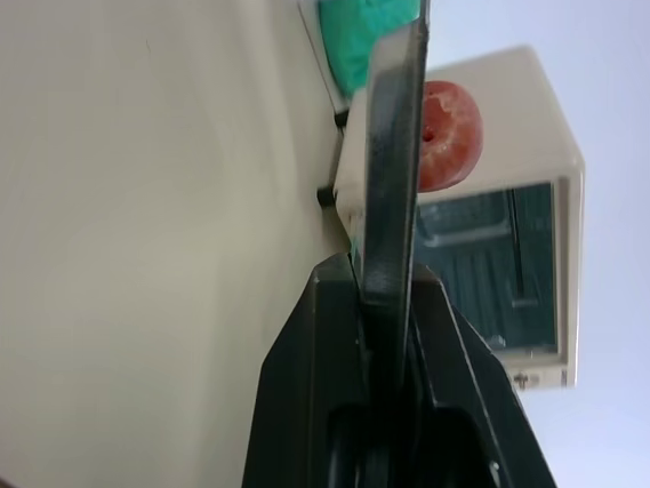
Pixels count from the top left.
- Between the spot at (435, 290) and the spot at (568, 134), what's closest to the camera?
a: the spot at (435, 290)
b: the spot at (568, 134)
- a
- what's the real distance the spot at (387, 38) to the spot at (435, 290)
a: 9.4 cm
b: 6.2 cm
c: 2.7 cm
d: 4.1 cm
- d
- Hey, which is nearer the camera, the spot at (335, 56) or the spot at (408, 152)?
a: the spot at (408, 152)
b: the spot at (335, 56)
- a
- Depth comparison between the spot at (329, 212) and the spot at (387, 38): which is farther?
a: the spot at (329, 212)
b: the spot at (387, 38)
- a
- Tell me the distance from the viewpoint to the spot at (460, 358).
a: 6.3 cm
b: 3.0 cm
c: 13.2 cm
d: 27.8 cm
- a
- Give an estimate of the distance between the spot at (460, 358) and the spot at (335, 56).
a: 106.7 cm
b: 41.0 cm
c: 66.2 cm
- b
